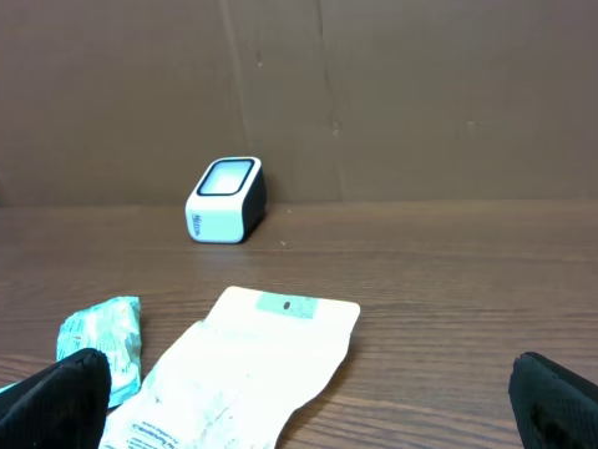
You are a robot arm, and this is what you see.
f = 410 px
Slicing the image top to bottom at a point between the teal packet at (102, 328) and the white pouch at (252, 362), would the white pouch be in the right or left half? Right
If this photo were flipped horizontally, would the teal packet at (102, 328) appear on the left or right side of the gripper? Right
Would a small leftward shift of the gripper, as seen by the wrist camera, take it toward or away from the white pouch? Toward
